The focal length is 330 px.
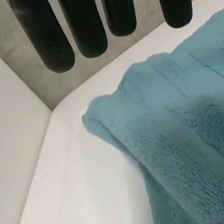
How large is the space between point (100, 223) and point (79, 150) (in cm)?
16.5

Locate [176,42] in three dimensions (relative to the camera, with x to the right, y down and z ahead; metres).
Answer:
(0.107, -0.116, 0.541)

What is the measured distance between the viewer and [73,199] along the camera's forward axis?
1.135ft

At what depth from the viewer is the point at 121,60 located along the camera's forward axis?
657 mm

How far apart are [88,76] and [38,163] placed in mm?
248

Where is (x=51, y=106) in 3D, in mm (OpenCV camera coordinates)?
(-121, -13, 713)

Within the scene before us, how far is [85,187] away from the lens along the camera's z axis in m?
0.34

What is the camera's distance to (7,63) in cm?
68.4

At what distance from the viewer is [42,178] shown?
0.45 meters

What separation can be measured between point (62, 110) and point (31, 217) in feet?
0.95

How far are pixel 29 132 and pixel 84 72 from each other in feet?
0.63

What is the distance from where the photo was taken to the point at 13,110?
57.1cm

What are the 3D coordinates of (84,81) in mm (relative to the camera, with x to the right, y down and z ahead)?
(-56, -64, 707)

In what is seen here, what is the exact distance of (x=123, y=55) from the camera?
67.3 cm

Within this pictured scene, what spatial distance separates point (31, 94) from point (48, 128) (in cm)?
9.6

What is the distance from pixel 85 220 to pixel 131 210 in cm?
5.7

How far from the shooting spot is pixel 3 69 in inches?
25.50

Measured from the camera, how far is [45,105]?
709 mm
